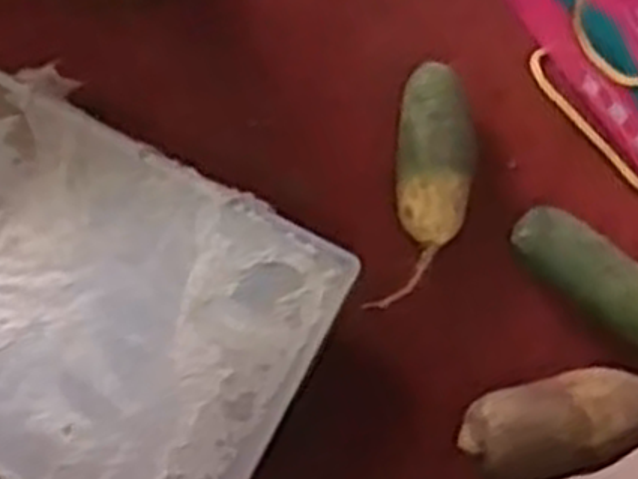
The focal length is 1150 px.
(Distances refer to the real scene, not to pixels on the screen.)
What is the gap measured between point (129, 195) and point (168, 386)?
129 mm

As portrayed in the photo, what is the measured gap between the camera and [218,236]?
0.732 m

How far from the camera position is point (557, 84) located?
3.060 ft

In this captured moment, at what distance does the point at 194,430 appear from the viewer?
2.231ft

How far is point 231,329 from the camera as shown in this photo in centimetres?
71.1

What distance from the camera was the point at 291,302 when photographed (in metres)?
0.722

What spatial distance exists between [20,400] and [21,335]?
4.0 cm

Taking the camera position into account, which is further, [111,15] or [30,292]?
[111,15]

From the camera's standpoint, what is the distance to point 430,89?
0.860 meters

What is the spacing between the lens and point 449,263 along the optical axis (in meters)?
0.830

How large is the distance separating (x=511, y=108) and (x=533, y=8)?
0.089m

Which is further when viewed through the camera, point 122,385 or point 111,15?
point 111,15

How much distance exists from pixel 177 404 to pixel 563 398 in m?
0.258

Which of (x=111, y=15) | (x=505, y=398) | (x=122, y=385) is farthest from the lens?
(x=111, y=15)

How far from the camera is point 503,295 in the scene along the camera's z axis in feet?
2.730

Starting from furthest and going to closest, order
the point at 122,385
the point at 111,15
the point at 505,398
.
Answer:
1. the point at 111,15
2. the point at 505,398
3. the point at 122,385

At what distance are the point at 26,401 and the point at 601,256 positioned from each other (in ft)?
1.345

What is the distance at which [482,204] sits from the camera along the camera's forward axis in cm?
84.9

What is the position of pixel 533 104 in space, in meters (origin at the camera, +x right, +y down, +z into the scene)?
(0.170, -0.107, 0.932)

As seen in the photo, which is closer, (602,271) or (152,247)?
(152,247)

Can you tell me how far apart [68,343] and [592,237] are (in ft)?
1.232

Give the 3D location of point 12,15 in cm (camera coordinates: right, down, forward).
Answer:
(-23.6, -17.2, 87.5)

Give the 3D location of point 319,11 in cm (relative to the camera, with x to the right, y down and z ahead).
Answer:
(0.0, -18.5, 93.7)
